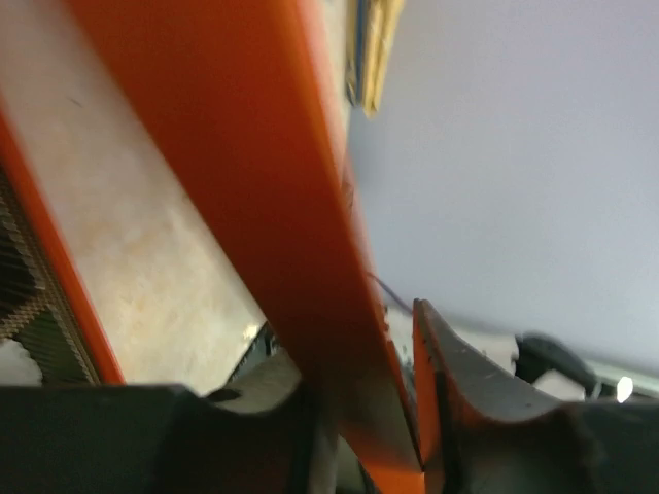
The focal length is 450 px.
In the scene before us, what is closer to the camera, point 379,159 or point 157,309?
point 157,309

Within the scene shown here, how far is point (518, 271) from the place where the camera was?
0.915 m

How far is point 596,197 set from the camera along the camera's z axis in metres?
0.765

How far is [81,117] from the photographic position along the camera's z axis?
0.813 ft

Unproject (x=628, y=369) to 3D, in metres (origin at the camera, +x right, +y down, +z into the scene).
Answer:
(0.702, 0.290, 0.968)

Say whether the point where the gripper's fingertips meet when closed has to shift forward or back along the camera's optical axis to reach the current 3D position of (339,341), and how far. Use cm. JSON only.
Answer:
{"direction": "back", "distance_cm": 7.0}

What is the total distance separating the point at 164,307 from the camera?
1.211 ft

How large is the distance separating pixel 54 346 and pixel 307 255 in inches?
8.26

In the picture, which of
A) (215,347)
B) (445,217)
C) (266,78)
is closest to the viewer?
(266,78)

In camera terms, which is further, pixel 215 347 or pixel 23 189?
pixel 215 347

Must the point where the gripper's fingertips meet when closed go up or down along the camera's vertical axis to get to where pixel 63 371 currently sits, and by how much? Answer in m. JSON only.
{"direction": "down", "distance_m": 0.044}

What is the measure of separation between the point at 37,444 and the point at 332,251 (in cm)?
4.1

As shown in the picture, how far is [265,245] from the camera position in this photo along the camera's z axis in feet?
0.216

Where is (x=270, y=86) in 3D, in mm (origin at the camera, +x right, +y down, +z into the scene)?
(-6, -18, 50)

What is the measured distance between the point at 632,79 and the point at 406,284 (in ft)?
1.988

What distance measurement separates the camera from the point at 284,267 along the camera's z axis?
6.8 centimetres

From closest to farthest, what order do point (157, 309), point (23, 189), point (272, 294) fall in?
point (272, 294) → point (23, 189) → point (157, 309)

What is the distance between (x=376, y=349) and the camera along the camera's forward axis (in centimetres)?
8.1

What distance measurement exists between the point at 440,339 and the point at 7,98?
217mm

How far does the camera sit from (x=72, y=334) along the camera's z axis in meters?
0.219

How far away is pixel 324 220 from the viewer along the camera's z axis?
63 millimetres

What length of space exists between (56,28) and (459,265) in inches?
33.75

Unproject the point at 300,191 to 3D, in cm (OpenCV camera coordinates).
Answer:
(-0.4, -0.7, 6.0)

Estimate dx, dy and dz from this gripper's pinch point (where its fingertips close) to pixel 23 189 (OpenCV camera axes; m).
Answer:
(-0.126, -0.040, 0.022)

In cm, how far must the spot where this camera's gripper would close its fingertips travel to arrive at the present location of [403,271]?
88.8

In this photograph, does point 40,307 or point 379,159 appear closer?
point 40,307

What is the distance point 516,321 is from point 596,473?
1063mm
